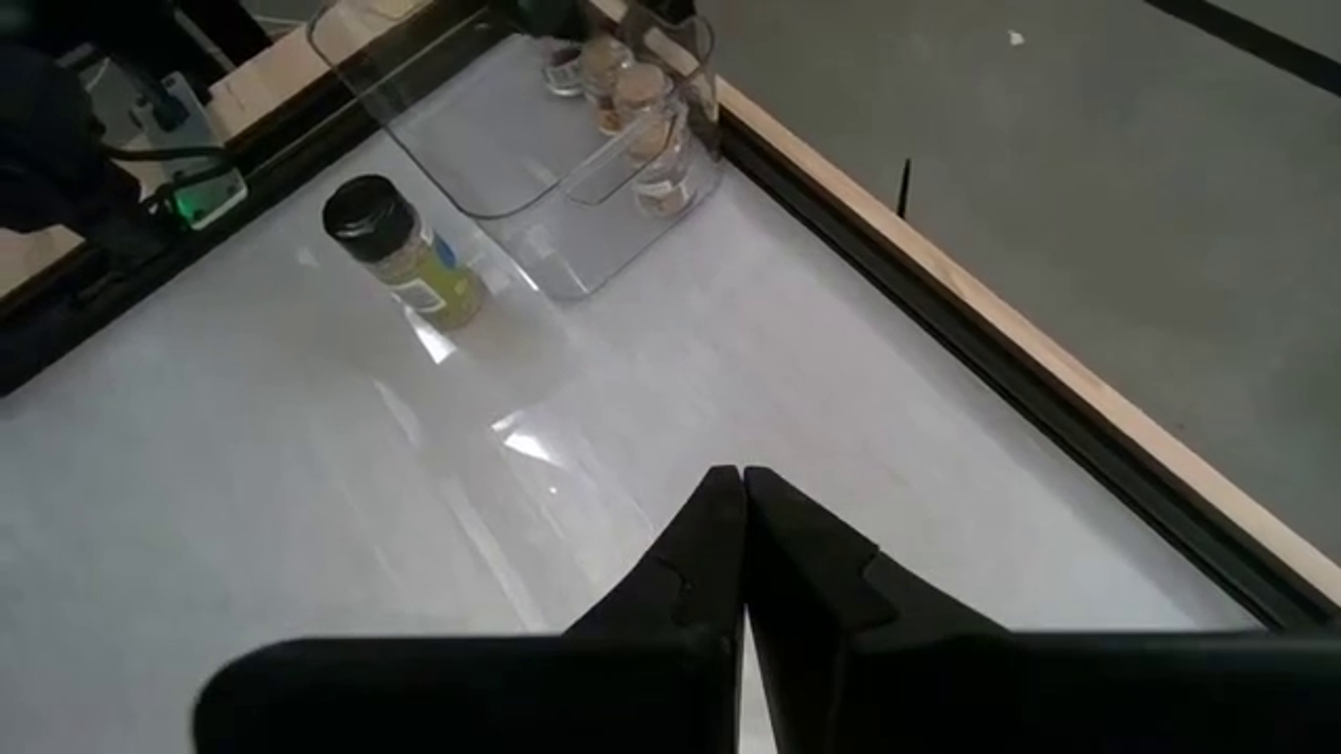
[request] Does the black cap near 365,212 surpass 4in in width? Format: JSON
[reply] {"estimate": false}
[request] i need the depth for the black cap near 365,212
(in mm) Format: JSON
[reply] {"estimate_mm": 360}
